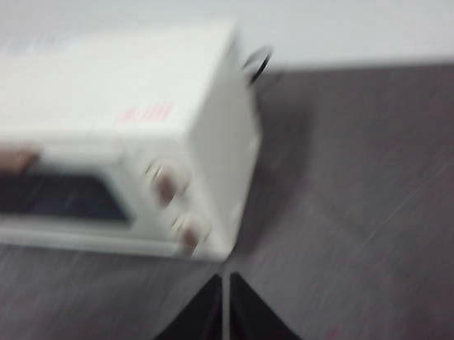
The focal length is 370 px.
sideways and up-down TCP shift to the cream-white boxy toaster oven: left by 9.5 cm, then up by 0.4 cm
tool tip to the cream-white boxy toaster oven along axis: 19.5 cm
